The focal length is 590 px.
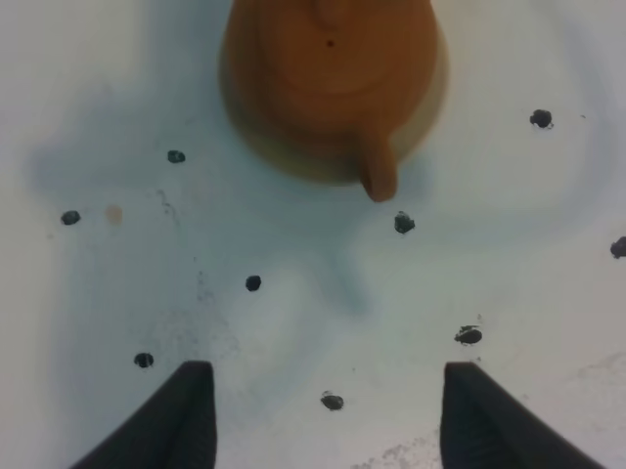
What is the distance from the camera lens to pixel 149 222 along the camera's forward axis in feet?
0.96

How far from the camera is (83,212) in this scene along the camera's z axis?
295 millimetres

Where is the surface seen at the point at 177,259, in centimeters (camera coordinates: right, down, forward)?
(-6.5, 1.4, 29.0)

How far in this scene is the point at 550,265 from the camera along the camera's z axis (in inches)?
11.02

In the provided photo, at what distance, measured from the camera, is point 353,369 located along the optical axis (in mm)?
281

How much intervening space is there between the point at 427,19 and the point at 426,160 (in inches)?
2.72

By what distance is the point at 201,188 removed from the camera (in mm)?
293

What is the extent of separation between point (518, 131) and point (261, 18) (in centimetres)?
13.6

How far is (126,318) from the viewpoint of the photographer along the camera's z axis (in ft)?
0.95

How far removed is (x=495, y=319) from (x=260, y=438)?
4.83 inches

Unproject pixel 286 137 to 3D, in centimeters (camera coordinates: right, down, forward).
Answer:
(-1.0, -3.9, 24.8)

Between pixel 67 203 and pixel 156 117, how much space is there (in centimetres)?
6.1

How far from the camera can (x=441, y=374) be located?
277 millimetres

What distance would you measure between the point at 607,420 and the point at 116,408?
226 mm

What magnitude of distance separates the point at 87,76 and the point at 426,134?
0.560 feet

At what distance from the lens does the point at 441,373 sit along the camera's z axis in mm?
277

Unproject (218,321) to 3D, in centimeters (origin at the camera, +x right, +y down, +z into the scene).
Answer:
(-4.5, 4.4, 28.7)

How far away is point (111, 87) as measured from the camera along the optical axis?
29.9cm
